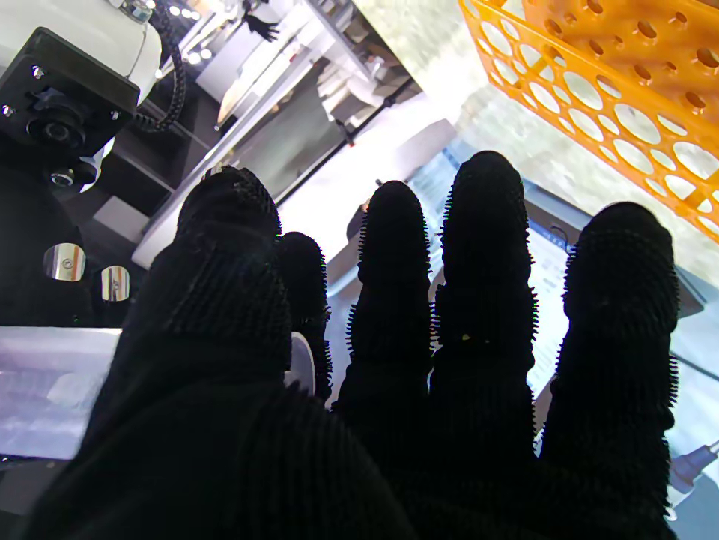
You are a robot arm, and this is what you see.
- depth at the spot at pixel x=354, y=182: 53.8 inches
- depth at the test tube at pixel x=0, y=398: 4.1 inches
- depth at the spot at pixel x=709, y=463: 18.5 inches
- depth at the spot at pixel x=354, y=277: 42.5 inches
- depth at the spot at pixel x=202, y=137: 170.5 inches
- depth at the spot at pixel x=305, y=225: 57.1 inches
